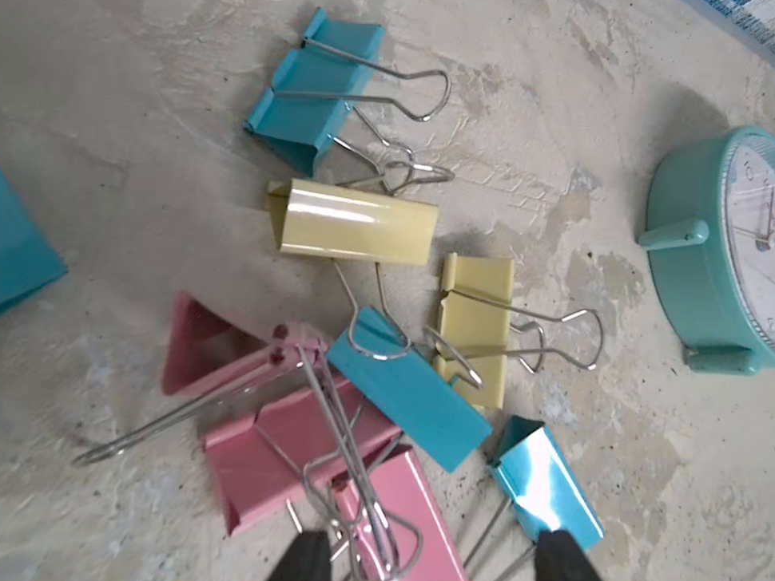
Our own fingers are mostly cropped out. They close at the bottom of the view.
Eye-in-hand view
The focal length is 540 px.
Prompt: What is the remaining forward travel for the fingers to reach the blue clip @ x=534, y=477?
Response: 7.7 centimetres

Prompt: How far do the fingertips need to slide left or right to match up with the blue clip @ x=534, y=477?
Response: right: 3.5 centimetres

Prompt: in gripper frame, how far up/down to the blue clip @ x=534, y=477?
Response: down: 6.8 centimetres

